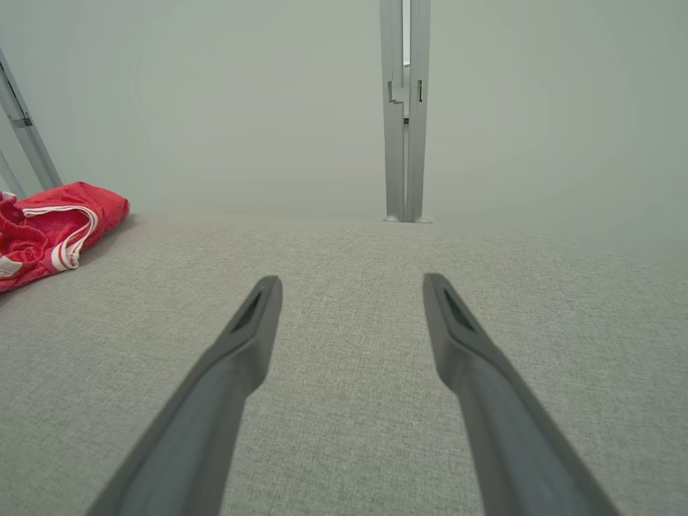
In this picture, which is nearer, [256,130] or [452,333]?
[452,333]

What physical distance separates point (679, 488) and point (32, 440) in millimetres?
369

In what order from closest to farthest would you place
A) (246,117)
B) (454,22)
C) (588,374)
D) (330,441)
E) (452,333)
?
(452,333), (330,441), (588,374), (454,22), (246,117)

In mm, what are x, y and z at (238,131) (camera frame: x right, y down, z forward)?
(-228, -273, 758)

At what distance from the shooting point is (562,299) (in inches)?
11.17

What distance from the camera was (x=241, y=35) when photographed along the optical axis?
2.150 feet

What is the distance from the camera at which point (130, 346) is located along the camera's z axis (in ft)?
0.910

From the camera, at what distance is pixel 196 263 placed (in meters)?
0.380

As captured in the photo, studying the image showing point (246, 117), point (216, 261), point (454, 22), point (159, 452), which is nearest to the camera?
point (159, 452)

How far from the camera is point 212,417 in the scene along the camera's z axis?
66 millimetres

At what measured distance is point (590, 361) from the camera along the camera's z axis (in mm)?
230

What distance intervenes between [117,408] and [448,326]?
0.796ft

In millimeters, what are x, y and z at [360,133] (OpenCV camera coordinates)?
(32, -242, 688)

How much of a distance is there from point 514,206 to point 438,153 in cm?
17.8

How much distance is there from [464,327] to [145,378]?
9.65 inches

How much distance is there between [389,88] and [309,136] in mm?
184

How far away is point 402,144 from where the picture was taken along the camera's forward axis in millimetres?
678

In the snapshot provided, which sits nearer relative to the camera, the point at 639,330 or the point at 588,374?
the point at 588,374

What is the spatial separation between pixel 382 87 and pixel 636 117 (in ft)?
1.347

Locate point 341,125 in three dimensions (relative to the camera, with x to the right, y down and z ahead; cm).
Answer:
(-0.4, -26.0, 68.9)

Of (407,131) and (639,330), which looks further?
(407,131)

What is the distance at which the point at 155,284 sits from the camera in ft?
1.150

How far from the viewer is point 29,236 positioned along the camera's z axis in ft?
1.366
